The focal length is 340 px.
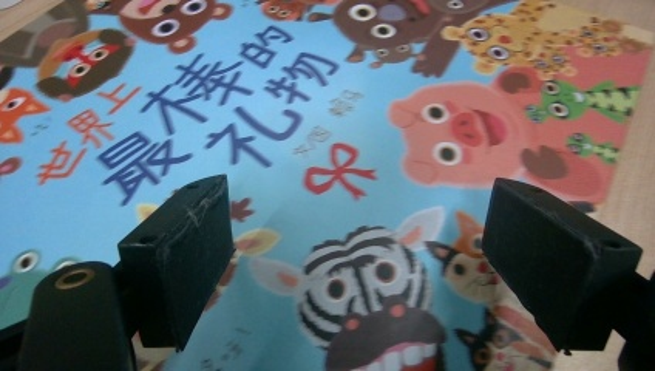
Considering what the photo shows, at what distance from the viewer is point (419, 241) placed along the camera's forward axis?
10.9 cm

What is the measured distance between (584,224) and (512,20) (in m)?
0.126

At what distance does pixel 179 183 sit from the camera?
0.121 m

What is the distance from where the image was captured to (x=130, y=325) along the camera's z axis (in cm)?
6.3

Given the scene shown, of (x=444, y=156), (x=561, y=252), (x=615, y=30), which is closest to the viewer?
(x=561, y=252)

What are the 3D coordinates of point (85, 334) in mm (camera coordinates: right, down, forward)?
(-35, 21, 48)

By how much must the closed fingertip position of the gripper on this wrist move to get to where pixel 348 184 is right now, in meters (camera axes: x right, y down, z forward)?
(-0.002, -0.008, 0.005)

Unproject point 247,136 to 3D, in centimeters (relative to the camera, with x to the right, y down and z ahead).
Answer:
(-3.1, -1.9, 12.9)

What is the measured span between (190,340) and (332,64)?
0.383ft

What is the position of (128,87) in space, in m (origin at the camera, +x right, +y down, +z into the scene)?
(-0.085, -0.042, 0.143)

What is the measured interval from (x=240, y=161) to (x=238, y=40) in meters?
0.065

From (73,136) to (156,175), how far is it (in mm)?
43

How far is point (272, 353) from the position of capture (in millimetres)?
95

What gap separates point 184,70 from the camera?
0.480ft

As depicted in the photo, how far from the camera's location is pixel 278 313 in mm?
100

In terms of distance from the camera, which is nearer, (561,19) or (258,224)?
(258,224)

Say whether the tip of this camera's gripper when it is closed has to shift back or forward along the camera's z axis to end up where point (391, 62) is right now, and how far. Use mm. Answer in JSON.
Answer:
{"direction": "forward", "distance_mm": 31}

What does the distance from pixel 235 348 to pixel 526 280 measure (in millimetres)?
79

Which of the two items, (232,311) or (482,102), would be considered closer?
(232,311)

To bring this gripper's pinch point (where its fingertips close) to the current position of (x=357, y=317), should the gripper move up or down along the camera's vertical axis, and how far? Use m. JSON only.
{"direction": "down", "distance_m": 0.031}

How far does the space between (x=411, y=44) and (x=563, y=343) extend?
0.126 m

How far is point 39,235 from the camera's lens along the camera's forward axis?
0.114 meters

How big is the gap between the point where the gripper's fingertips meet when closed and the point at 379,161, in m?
0.021

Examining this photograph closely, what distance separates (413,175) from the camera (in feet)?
0.392

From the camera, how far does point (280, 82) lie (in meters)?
0.141

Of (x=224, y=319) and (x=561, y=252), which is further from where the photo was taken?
(x=224, y=319)

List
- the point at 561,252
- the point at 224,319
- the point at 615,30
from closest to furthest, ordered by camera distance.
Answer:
1. the point at 561,252
2. the point at 224,319
3. the point at 615,30
